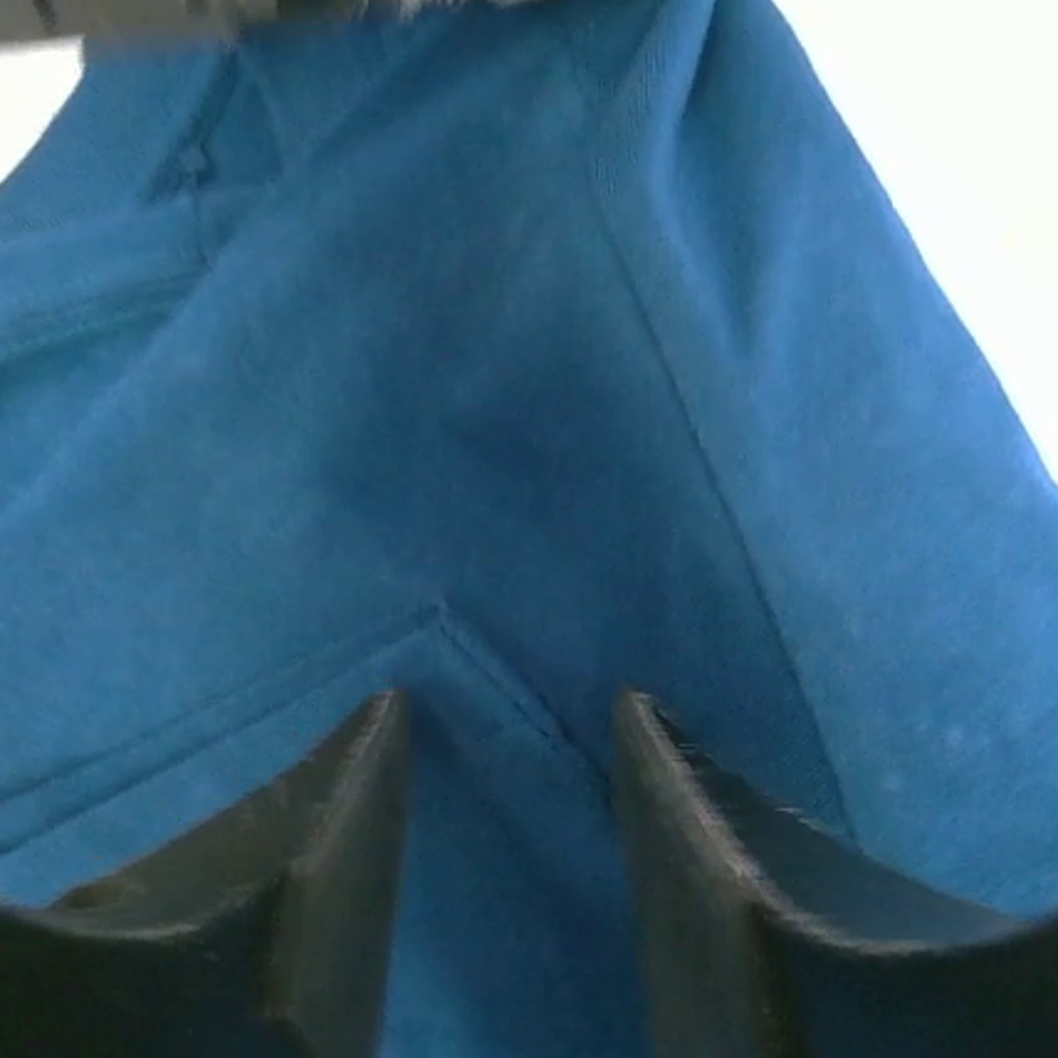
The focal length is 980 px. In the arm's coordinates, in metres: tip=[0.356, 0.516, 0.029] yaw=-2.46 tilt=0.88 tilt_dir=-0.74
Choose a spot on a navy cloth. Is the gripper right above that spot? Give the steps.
Navy cloth: at (451, 362)
Going straight down, the gripper lands at: (507, 715)
Error right in the picture ≈ -0.007 m
Error up in the picture ≈ 0.052 m
Picture right, in the arm's axes = (cos(yaw), sin(yaw)) = (cos(-2.46), sin(-2.46)) = (-0.777, -0.630)
Picture up, in the arm's axes = (-sin(yaw), cos(yaw)) = (0.630, -0.777)
Move = error right × picture right + error up × picture up = -0.007 × (-0.777, -0.630) + 0.052 × (0.630, -0.777) = (0.038, -0.036) m
Target = tip + move = (0.356, 0.516) + (0.038, -0.036) = (0.394, 0.480) m
Distance to move = √(0.038² + (-0.036)²) = 0.052 m
Lined up (within 0.02 m)? 0.052 ≥ 0.02, so no
